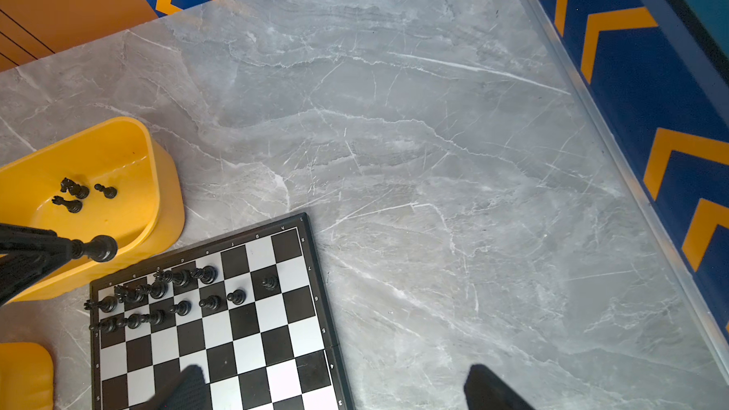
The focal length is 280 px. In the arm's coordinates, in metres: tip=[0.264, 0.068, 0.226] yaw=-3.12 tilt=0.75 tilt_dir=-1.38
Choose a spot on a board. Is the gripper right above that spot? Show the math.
Board: at (263, 346)
Going straight down, the gripper lands at: (361, 325)
Error right in the image ≈ -0.104 m
Error up in the image ≈ -0.019 m
Image right, in the arm's axes = (cos(yaw), sin(yaw)) = (cos(-3.12), sin(-3.12)) = (-1.000, -0.022)
Image up, in the arm's axes = (-sin(yaw), cos(yaw)) = (0.022, -1.000)
Move = error right × image right + error up × image up = -0.104 × (-1.000, -0.022) + (-0.019) × (0.022, -1.000) = (0.104, 0.021) m
Goal = tip + move = (0.264, 0.068) + (0.104, 0.021) = (0.368, 0.089) m
Distance to move = √(0.104² + 0.021²) = 0.106 m
Lined up (within 0.02 m)? 0.106 ≥ 0.02, so no
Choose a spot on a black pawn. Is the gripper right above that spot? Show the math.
Black pawn: at (235, 296)
Going straight down, the gripper lands at: (361, 325)
Error right in the image ≈ -0.131 m
Error up in the image ≈ 0.029 m
Image right, in the arm's axes = (cos(yaw), sin(yaw)) = (cos(-3.12), sin(-3.12)) = (-1.000, -0.022)
Image up, in the arm's axes = (-sin(yaw), cos(yaw)) = (0.022, -1.000)
Move = error right × image right + error up × image up = -0.131 × (-1.000, -0.022) + 0.029 × (0.022, -1.000) = (0.132, -0.026) m
Goal = tip + move = (0.264, 0.068) + (0.132, -0.026) = (0.396, 0.042) m
Distance to move = √(0.132² + (-0.026)²) = 0.135 m
Lined up (within 0.02 m)? 0.135 ≥ 0.02, so no
